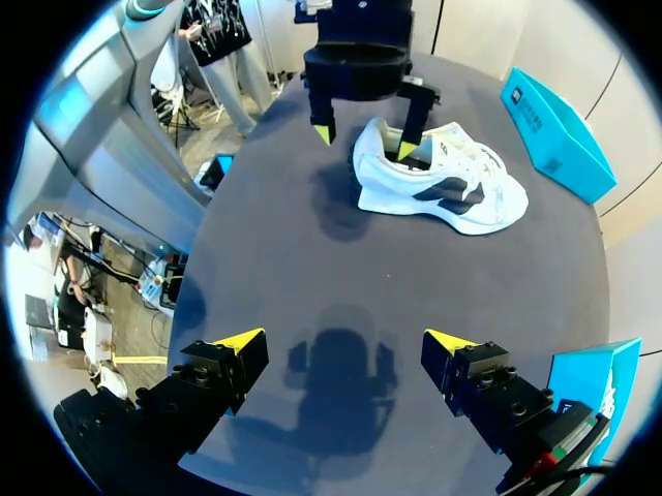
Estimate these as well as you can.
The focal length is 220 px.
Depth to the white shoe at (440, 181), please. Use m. 0.224 m
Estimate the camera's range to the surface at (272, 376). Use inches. 9.3 in
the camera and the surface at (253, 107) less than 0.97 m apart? No
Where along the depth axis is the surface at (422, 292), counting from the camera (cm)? 26.6 cm
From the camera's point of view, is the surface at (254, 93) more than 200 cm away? No
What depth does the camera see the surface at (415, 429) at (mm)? 206 mm
